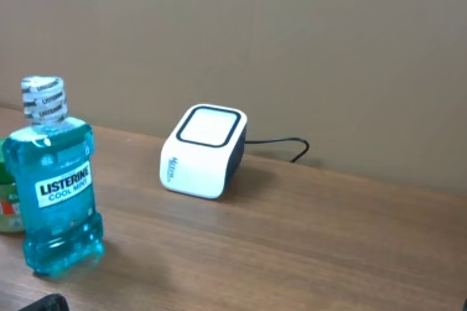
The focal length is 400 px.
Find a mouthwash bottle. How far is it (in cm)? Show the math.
Location: (50, 149)
Opposite edges: (37, 75), (68, 266)
Apparent size = √((68 − 37)² + (266 − 75)²) = 193 px
True size ≈ 17.2 cm
Distance from the camera = focal length × true size / apparent size = 400 × 17.2 / 193 = 35.6 cm
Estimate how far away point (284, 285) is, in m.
0.385
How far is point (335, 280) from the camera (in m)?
0.398
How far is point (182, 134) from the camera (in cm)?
53.0
